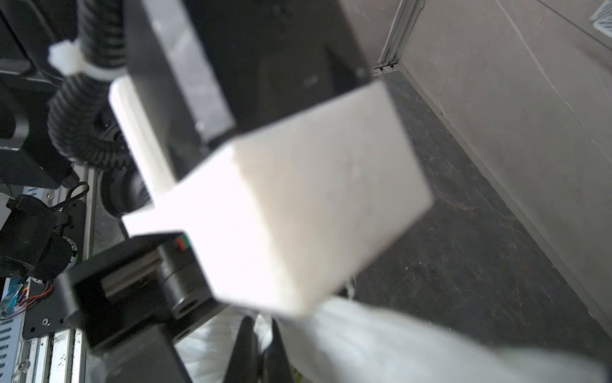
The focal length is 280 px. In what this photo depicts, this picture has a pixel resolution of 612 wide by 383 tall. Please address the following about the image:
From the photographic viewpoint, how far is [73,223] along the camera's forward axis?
1.418ft

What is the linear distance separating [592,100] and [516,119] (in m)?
0.096

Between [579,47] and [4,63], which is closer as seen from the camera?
[4,63]

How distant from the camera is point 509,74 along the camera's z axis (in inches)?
19.73

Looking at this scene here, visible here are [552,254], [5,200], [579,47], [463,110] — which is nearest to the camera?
[5,200]

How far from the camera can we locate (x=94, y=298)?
0.087 meters

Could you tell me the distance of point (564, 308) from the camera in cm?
46.7

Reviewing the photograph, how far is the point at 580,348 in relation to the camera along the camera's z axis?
17.49 inches

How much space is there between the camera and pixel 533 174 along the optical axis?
0.513 m

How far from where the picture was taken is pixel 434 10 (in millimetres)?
596

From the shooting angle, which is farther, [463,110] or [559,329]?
[463,110]

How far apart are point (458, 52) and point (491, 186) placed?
24.5cm

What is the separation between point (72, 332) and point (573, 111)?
767mm

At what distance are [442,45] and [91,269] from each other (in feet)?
2.273

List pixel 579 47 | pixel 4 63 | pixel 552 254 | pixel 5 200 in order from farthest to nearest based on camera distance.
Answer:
1. pixel 552 254
2. pixel 579 47
3. pixel 5 200
4. pixel 4 63

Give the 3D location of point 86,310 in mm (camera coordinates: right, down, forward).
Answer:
(-72, 36, 85)

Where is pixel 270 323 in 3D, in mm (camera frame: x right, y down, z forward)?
(-12, 38, 88)

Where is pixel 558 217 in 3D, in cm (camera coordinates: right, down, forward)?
(38.0, 3.3, 49.8)

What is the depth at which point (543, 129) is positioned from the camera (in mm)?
479

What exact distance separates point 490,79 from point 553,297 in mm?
331

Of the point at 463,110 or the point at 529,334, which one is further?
the point at 463,110

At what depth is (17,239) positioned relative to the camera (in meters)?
0.308

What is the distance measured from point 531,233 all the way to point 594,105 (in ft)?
0.631
